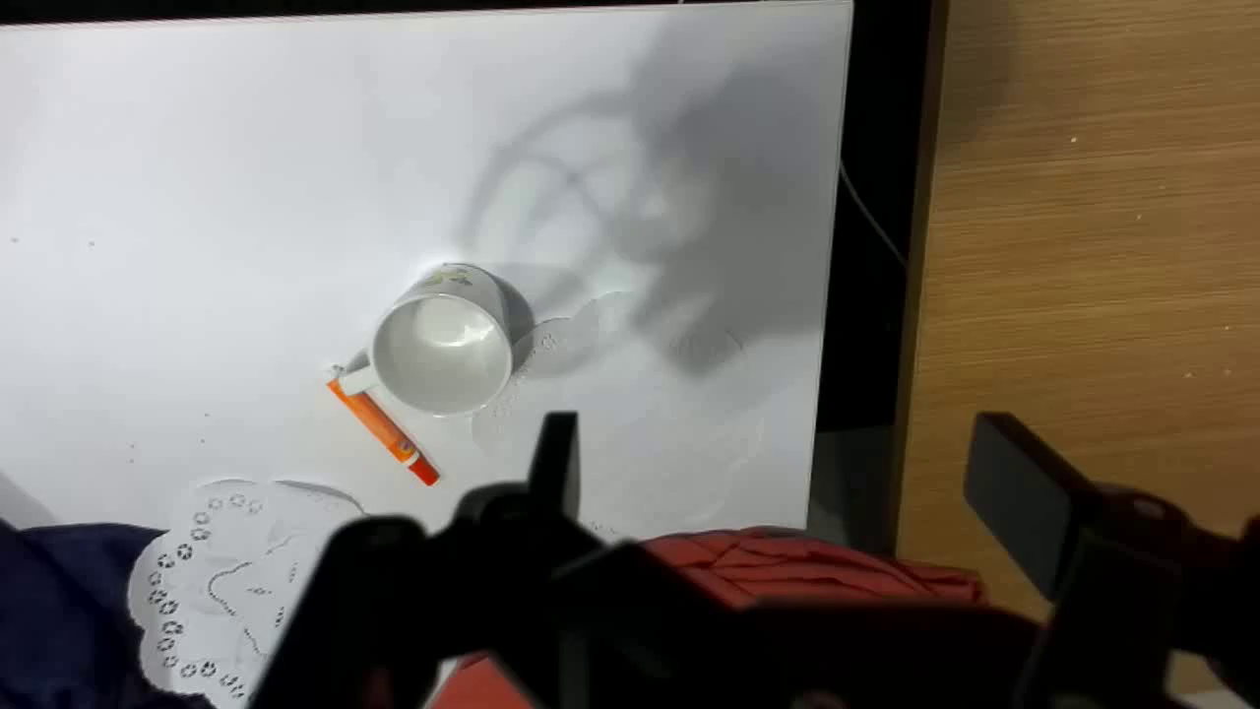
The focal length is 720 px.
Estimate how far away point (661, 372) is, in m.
0.62
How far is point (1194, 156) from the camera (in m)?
0.59
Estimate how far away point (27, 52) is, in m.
0.47
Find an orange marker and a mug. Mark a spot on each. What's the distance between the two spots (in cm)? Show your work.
Orange marker: pixel (360, 405), depth ≈ 59.2 cm
Mug: pixel (439, 351), depth ≈ 56.4 cm
Gap across the image ≈ 8.5 cm
Depth gap = 59.2 - 56.4 = 2.8 cm
Straight-line distance = sqrt(gap across the image^2 + depth gap^2) = sqrt(8.5^2 + 2.8^2) = 8.9 cm
